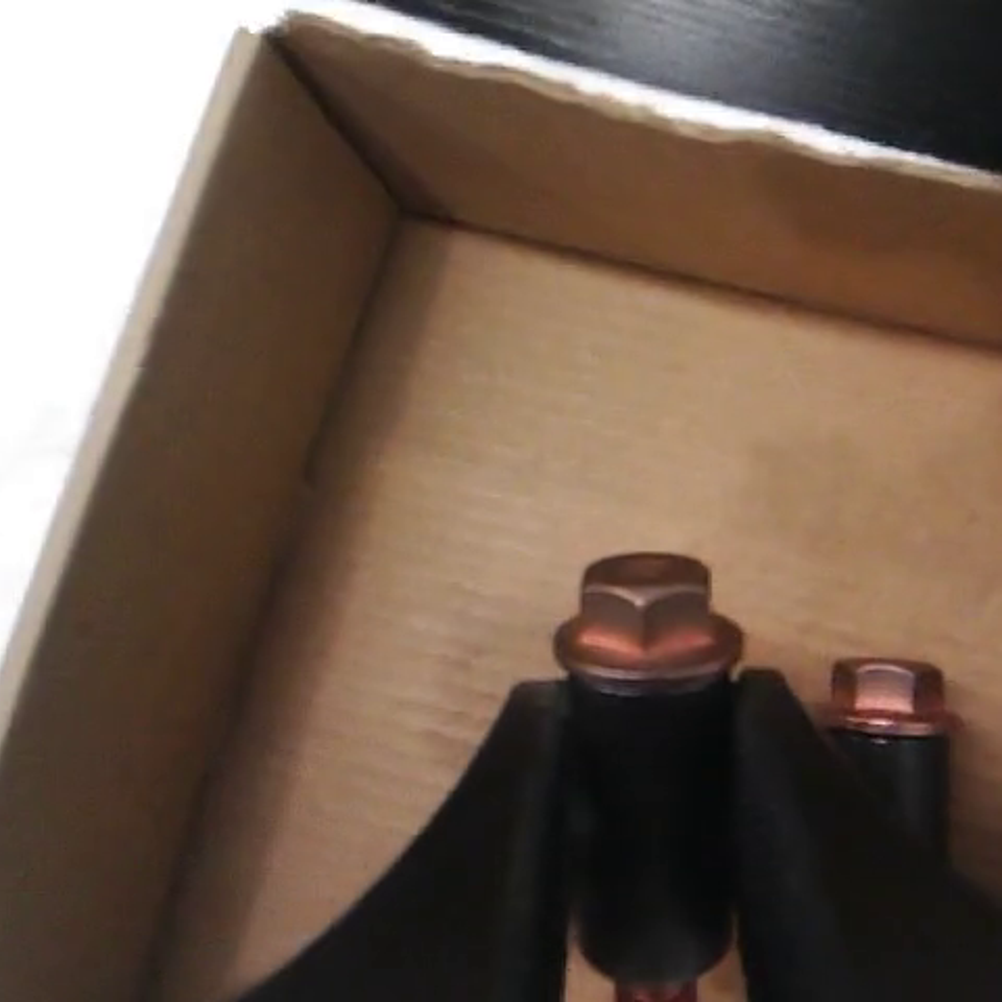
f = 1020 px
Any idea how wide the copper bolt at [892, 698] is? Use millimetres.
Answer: 11 millimetres
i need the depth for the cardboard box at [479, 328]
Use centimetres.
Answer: 18.3 centimetres
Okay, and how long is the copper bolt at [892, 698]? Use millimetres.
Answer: 17 millimetres
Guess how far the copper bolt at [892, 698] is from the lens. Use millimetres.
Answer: 153 millimetres
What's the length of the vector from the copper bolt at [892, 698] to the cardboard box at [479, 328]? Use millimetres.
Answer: 94 millimetres
